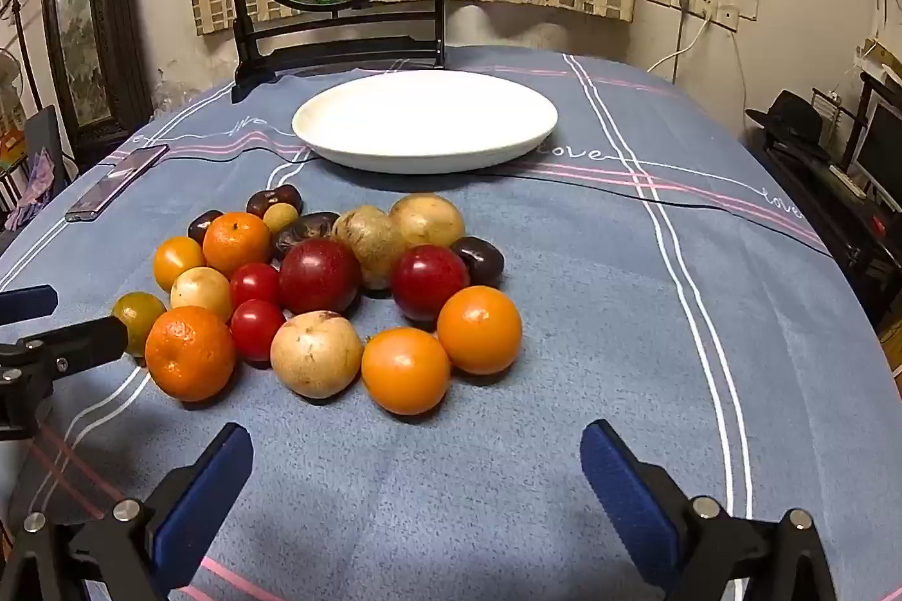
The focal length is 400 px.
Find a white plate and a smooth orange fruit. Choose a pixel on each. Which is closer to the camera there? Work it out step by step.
White plate: at (417, 120), depth ≈ 37.7 cm
Smooth orange fruit: at (478, 323), depth ≈ 15.7 cm
Comparison: 15.7 < 37.7
Closer to the camera: smooth orange fruit
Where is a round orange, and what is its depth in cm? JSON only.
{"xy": [189, 349], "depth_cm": 15.3}
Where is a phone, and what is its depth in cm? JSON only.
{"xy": [139, 161], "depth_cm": 38.9}
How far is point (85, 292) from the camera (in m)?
0.234
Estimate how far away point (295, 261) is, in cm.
18.7
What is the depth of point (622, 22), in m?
0.824
